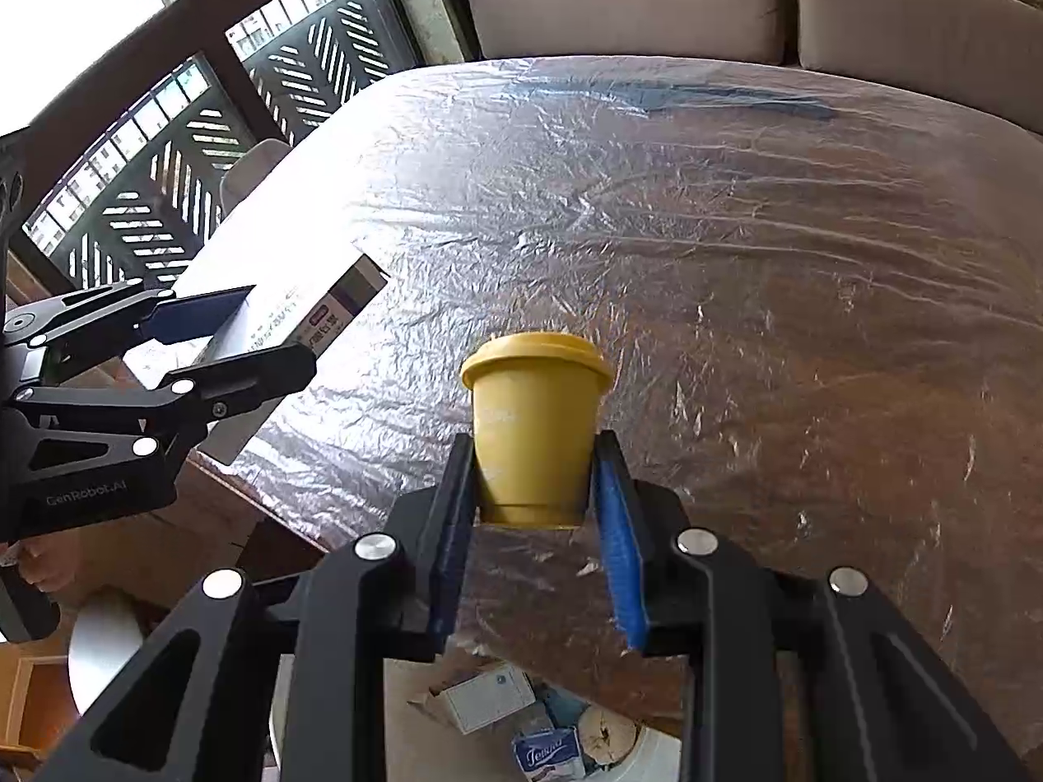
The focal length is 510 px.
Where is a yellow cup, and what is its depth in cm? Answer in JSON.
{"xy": [540, 387], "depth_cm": 11.0}
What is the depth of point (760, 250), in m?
0.235
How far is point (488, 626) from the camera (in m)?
0.164
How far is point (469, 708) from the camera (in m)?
0.334
